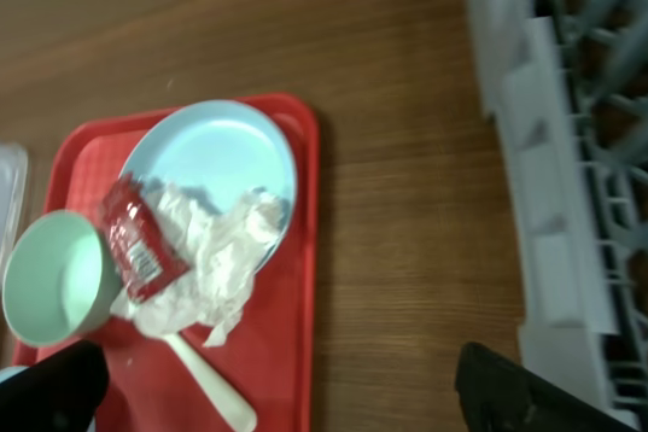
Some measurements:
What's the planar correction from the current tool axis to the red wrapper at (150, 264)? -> left 10.6 cm / down 9.8 cm
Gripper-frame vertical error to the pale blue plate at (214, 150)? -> down 2.6 cm
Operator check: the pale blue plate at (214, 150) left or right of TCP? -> left
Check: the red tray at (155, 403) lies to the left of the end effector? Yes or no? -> yes
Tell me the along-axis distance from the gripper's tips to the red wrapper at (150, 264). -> 20.3 cm
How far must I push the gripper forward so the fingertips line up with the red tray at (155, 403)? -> 16.1 cm
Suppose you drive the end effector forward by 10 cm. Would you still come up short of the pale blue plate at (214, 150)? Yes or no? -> yes
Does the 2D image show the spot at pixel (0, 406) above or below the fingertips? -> below
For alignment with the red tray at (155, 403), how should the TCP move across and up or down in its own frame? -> left 10.5 cm / down 20.9 cm
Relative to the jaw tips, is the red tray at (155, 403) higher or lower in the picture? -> lower
